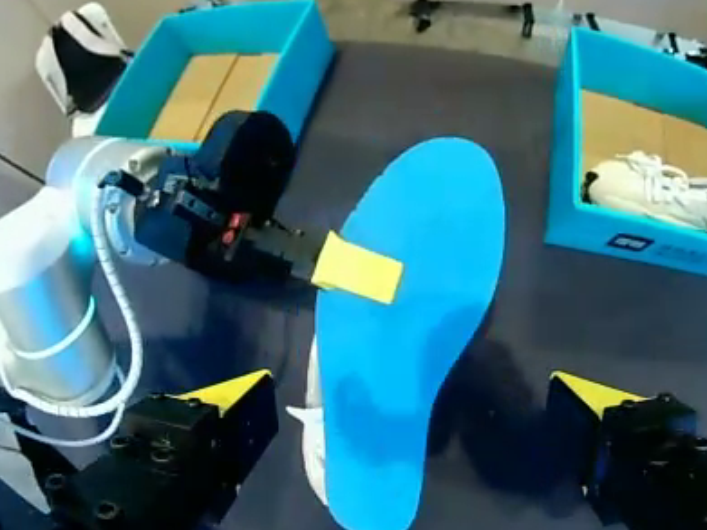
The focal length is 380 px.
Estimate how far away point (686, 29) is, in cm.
137.8
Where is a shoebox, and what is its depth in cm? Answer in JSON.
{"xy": [239, 56], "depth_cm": 66.2}
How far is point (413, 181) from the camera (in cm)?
21.0
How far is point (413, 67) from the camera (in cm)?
62.3
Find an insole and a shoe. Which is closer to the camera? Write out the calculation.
Insole: pixel (429, 212), depth ≈ 20.2 cm
Shoe: pixel (633, 183), depth ≈ 45.8 cm
Depths: 20.2 < 45.8
Closer to the camera: insole
